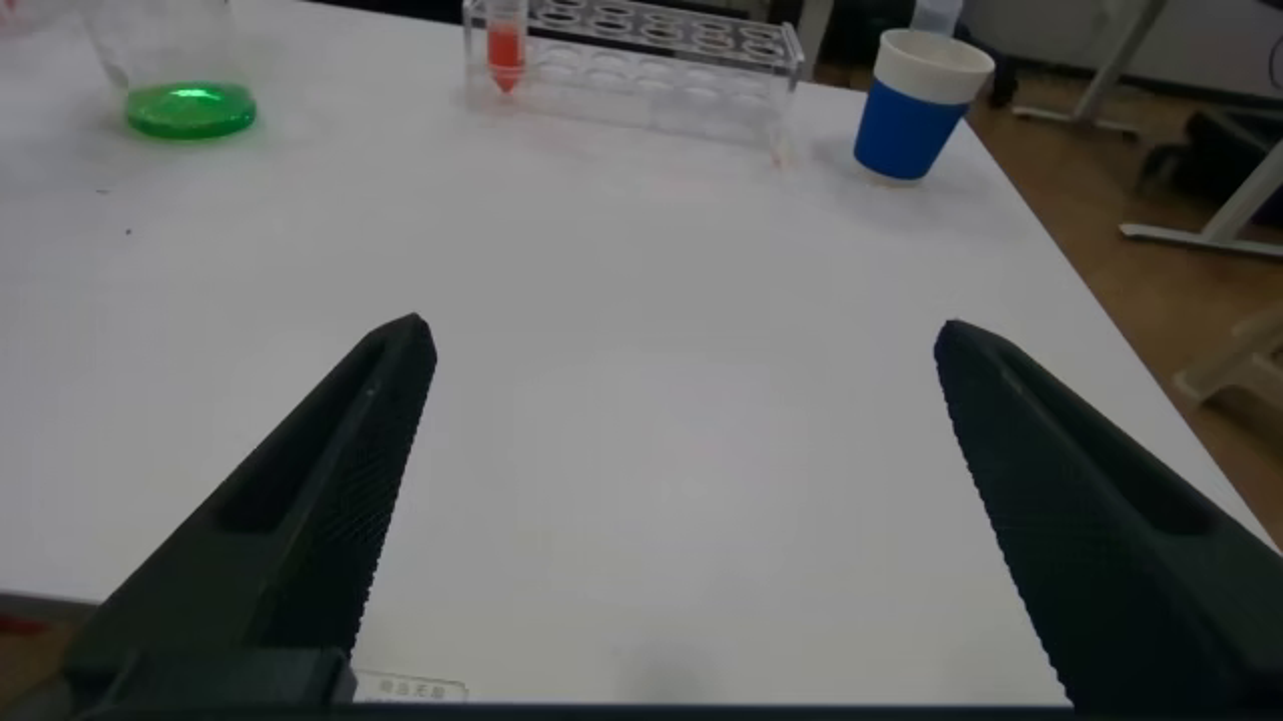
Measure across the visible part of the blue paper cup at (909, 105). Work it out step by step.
Real size ≈ 6.4 cm
Edge pixels: (869, 96), (958, 118)
Size in pixels = √((958 - 869)² + (118 - 96)²) = 92 px
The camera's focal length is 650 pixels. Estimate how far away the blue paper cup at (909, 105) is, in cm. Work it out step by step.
Distance from the camera = focal length · real size / size in pixels = 650 · 6.4 / 92 = 45.2 cm
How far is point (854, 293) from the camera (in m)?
0.39
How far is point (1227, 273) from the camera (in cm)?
199.2
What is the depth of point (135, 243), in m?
0.33
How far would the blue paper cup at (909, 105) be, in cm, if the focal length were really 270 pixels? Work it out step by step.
Distance from the camera = focal length · real size / size in pixels = 270 · 6.4 / 92 = 18.8 cm
